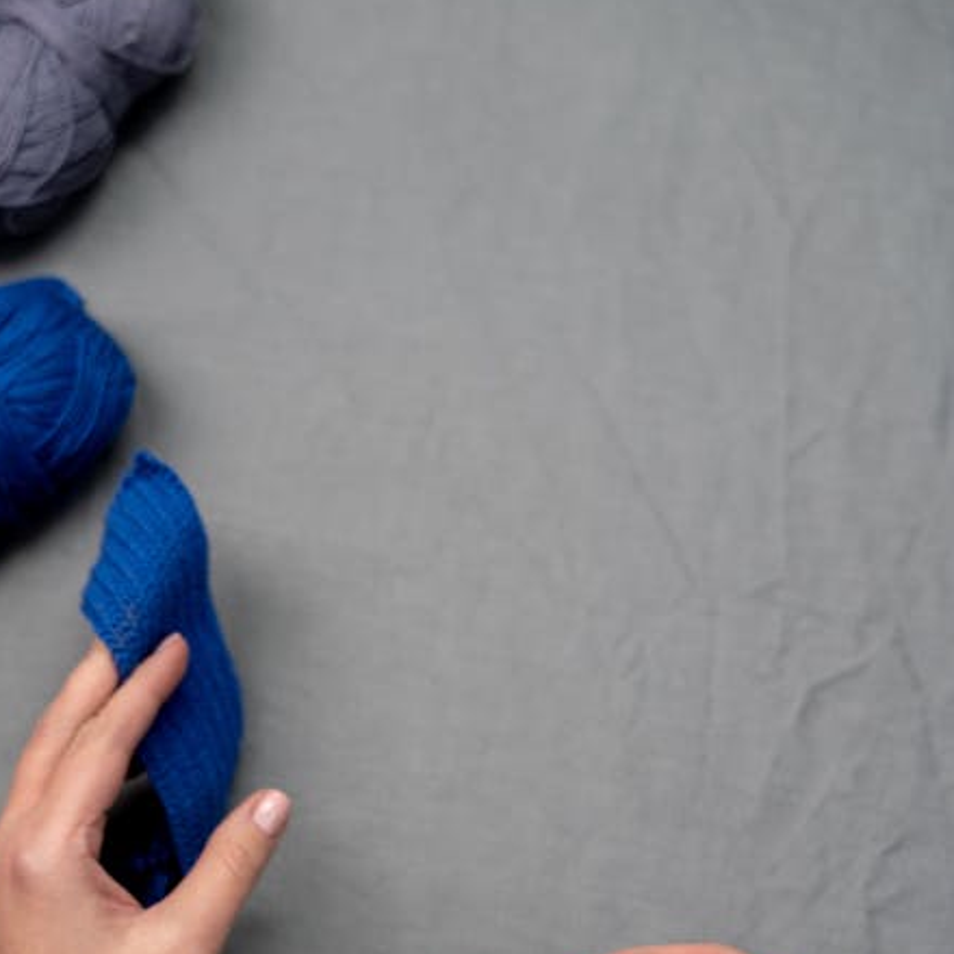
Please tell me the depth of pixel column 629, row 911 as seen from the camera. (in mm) Roughly 836 millimetres from the viewpoint.
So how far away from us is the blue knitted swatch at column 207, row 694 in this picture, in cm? The camera is 83.0 centimetres from the blue knitted swatch at column 207, row 694.
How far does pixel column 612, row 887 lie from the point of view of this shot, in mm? Roughly 838 millimetres from the viewpoint.
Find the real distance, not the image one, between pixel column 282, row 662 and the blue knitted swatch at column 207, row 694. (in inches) It comes to 1.7 inches.
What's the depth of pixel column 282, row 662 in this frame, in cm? 86.3 centimetres.
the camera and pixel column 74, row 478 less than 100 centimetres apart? yes
